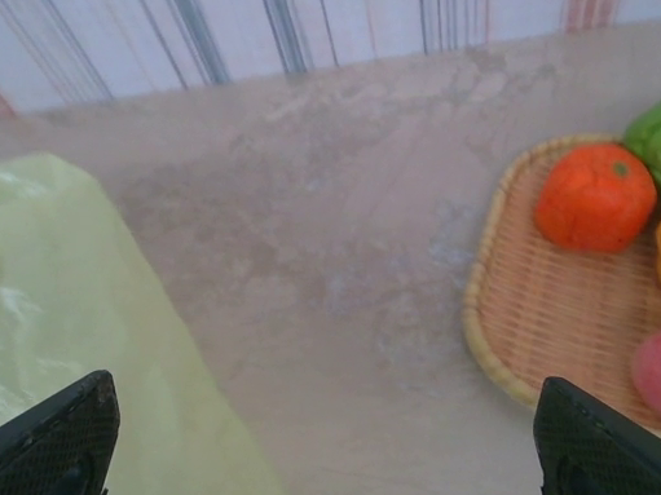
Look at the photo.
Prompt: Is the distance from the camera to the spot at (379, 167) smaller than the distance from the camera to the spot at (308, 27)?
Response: yes

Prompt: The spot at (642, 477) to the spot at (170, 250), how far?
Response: approximately 37.2 cm

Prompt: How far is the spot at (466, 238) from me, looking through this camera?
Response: approximately 34.7 cm

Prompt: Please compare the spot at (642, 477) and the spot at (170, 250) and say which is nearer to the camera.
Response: the spot at (642, 477)

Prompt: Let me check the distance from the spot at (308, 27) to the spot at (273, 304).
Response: approximately 26.8 cm

